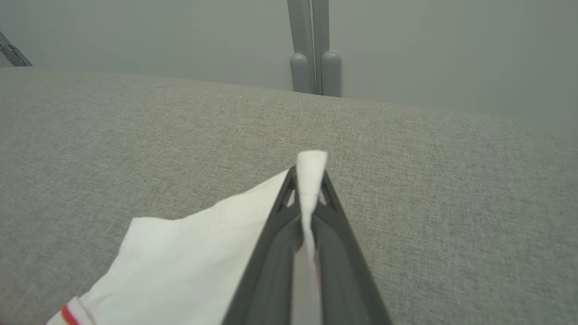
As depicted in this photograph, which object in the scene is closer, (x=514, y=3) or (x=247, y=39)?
(x=514, y=3)

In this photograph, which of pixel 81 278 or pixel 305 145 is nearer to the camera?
pixel 81 278

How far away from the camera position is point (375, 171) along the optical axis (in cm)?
19.3

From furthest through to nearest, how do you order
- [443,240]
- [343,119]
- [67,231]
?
[343,119] > [67,231] > [443,240]

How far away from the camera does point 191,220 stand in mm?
171

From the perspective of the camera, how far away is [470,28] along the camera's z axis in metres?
0.39

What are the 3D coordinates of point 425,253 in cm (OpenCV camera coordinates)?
(7.7, 5.2, 14.8)

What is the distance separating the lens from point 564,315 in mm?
122

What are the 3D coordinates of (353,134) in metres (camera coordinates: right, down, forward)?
(0.055, -0.023, 0.223)

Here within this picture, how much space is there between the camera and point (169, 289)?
14.4 centimetres

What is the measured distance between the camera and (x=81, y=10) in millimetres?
584

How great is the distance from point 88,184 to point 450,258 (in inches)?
10.00

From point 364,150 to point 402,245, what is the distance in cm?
8.0

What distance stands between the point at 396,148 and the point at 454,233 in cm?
7.7

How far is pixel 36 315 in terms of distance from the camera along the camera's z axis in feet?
0.48

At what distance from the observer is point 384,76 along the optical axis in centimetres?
50.9

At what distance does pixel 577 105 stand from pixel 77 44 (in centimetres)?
112.0

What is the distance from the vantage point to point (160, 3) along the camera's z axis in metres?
0.52

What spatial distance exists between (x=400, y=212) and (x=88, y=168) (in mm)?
242

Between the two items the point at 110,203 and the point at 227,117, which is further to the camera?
the point at 227,117

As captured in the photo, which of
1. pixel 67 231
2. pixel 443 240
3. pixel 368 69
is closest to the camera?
pixel 443 240

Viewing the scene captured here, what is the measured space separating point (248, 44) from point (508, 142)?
0.48m

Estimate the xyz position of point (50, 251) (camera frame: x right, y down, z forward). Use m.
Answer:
(-0.152, 0.057, 0.170)
